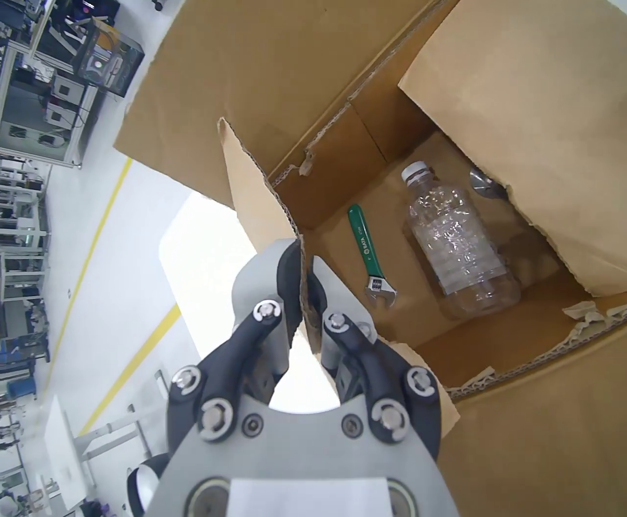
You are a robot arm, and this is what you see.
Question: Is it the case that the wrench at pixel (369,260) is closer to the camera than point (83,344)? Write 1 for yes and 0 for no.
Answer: 1

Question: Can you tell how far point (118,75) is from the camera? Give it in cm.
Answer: 191.2 centimetres.

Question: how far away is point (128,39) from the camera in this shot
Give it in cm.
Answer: 183.6 centimetres.

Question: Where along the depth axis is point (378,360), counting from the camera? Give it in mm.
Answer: 75 millimetres.

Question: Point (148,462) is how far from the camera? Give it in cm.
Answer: 145.8 centimetres.

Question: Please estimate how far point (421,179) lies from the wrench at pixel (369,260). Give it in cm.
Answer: 12.1 centimetres.

